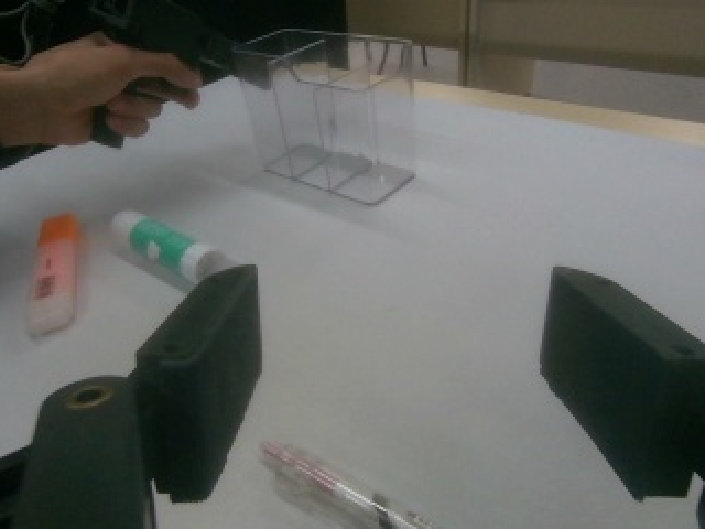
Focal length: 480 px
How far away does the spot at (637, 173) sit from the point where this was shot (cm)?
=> It's roughly 35.2 centimeters from the lens.
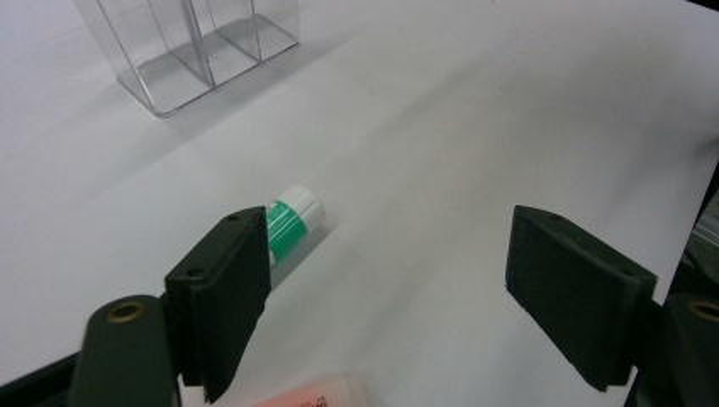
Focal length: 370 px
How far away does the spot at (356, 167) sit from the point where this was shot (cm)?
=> It's roughly 23.1 centimeters from the lens.
